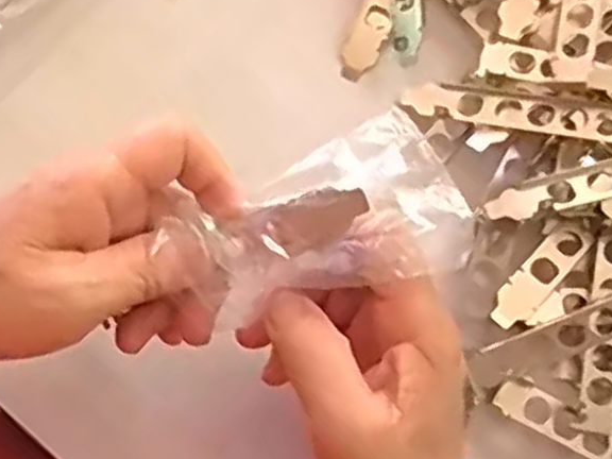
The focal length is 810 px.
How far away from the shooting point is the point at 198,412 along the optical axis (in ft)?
1.276

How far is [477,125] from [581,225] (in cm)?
7.1

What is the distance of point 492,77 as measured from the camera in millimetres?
408

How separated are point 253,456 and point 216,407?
0.029 meters

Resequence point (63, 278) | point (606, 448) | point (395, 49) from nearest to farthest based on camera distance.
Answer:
point (63, 278) < point (606, 448) < point (395, 49)

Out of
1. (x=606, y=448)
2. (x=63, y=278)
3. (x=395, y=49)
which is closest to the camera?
(x=63, y=278)

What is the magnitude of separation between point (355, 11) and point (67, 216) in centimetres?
21.4

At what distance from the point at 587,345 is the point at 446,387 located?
10.7 centimetres

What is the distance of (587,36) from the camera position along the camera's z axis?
15.34 inches

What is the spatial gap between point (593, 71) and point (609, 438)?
0.567 ft

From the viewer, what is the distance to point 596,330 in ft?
1.235

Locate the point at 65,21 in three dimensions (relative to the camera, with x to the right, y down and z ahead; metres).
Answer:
(-0.128, -0.110, 0.428)

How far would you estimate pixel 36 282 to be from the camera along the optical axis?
27.9 cm

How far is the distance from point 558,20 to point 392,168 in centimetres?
15.2

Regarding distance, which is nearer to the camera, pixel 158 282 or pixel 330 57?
pixel 158 282

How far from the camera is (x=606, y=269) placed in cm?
38.6

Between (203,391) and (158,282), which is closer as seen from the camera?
(158,282)

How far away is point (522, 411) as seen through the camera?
381 millimetres

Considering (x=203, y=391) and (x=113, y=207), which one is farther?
(x=203, y=391)

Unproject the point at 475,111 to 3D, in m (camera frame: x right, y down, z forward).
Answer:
(0.085, -0.060, 0.410)

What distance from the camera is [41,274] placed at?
0.280 m

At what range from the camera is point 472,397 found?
38.2 cm

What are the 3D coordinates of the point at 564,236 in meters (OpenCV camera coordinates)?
(0.125, 0.003, 0.393)
